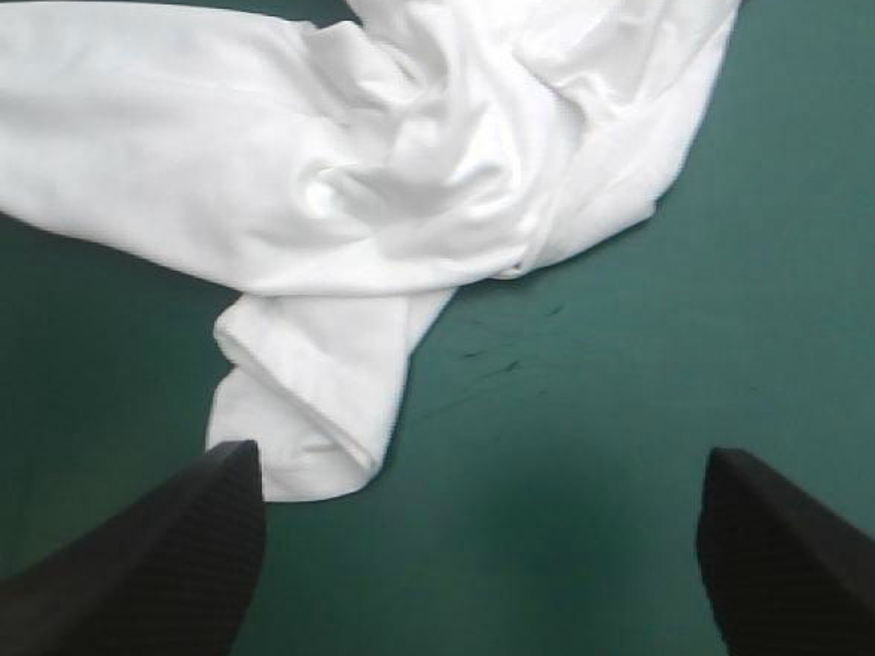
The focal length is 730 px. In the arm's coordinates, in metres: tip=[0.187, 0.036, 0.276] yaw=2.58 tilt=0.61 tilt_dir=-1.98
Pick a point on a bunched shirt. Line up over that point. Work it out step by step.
Bunched shirt: pixel (402, 173)
Where the gripper would land: (523, 489)
Error right in the picture ≈ -0.054 m
Error up in the picture ≈ 0.136 m
Picture right, in the arm's axes = (cos(yaw), sin(yaw)) = (cos(2.58), sin(2.58)) = (-0.846, 0.533)
Picture up, in the arm's axes = (-sin(yaw), cos(yaw)) = (-0.533, -0.846)
Move = error right × picture right + error up × picture up = -0.054 × (-0.846, 0.533) + 0.136 × (-0.533, -0.846) = (-0.027, -0.144) m
New position = tip + move = (0.187, 0.036) + (-0.027, -0.144) = (0.160, -0.108) m
Distance to move = √((-0.027)² + (-0.144)²) = 0.147 m
Already lined up (within 0.02 m)? 0.147 ≥ 0.02, so no
